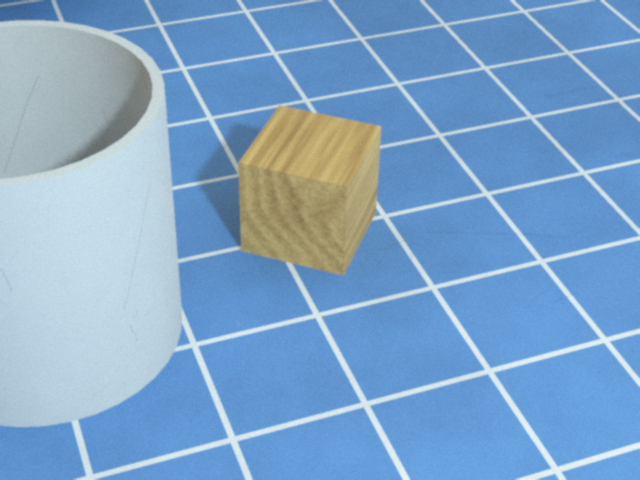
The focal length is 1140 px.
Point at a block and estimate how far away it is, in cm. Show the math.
Pixel: (309, 189)
Endpoints: (291, 262), (322, 114)
Apparent size = √((322 − 291)² + (262 − 114)²) = 151 px
Real size ≈ 4.9 cm
Distance = focal length × real size / apparent size = 1140 × 4.9 / 151 = 37.0 cm
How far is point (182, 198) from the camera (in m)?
0.392
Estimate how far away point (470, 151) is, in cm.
41.8
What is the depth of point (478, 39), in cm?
48.3
